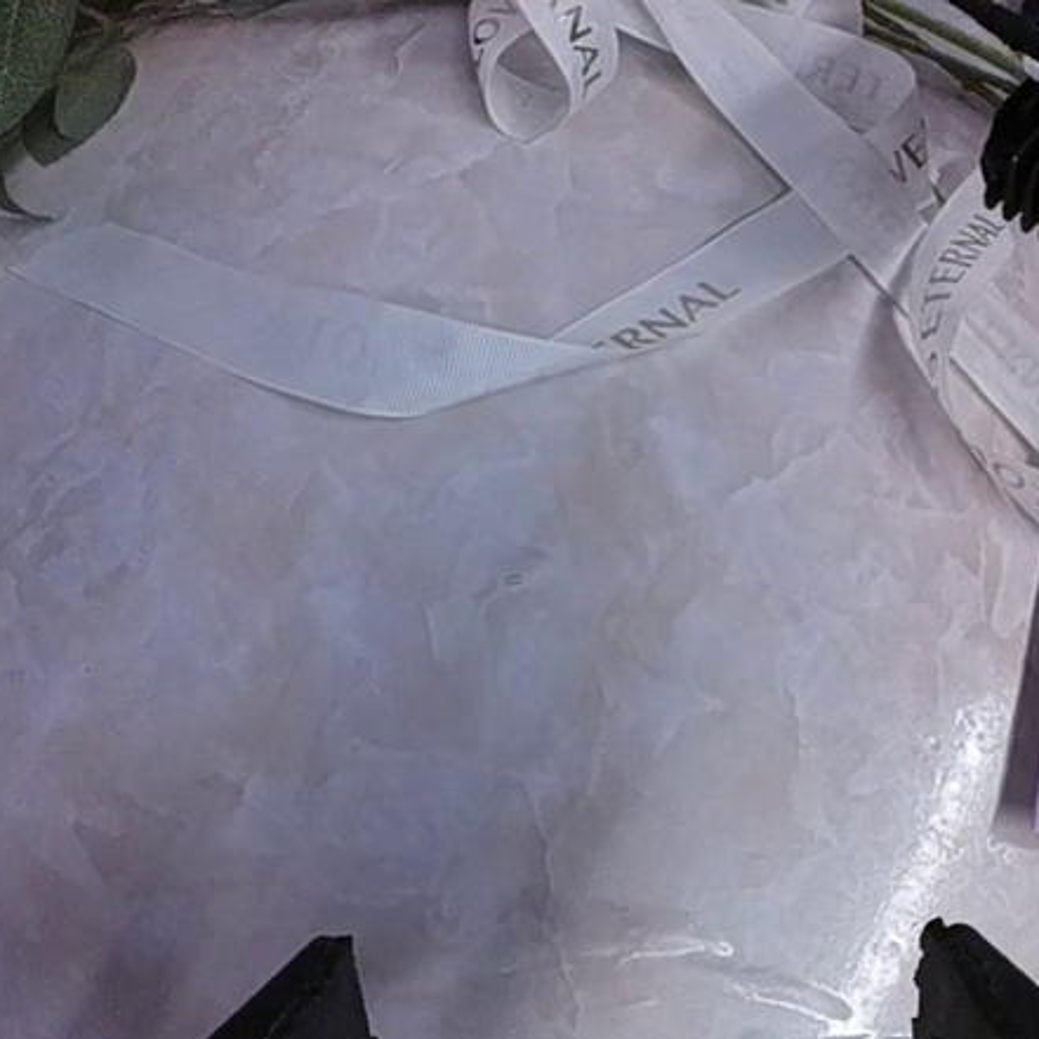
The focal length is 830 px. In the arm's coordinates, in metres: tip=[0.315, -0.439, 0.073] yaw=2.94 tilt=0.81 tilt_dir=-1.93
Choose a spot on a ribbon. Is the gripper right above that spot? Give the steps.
Ribbon: at (821, 100)
Going straight down, the gripper lands at: (586, 932)
Gap right in the picture ~ 0.068 m
Gap up in the picture ~ 0.222 m
Picture right, in the arm's axes = (cos(yaw), sin(yaw)) = (cos(2.94), sin(2.94)) = (-0.980, 0.200)
Picture up, in the arm's axes = (-sin(yaw), cos(yaw)) = (-0.200, -0.980)
Move = gap right * picture right + gap up * picture up = 0.068 * (-0.980, 0.200) + 0.222 * (-0.200, -0.980) = (-0.111, -0.204) m
Target = tip + move = (0.315, -0.439) + (-0.111, -0.204) = (0.204, -0.643) m
Distance to move = sqrt((-0.111)**2 + (-0.204)**2) = 0.232 m
Lined up (within 0.02 m)? 0.232 >= 0.02, so no
